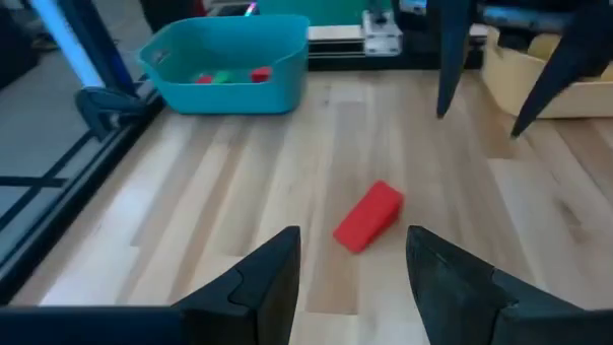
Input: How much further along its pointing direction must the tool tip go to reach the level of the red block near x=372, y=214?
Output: about 16.1 cm
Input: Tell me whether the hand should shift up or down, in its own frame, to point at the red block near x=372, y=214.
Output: down
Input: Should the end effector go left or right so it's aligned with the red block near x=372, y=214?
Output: right
